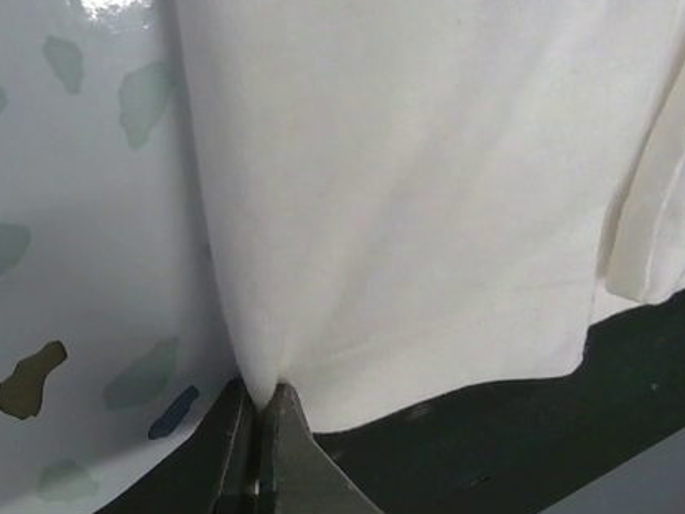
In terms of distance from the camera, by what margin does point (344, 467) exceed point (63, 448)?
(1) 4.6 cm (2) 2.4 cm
1

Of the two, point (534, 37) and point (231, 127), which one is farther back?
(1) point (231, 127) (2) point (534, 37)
2

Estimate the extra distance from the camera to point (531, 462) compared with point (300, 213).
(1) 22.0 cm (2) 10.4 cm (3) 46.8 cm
2

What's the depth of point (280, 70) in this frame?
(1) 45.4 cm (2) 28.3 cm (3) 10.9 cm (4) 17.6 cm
3

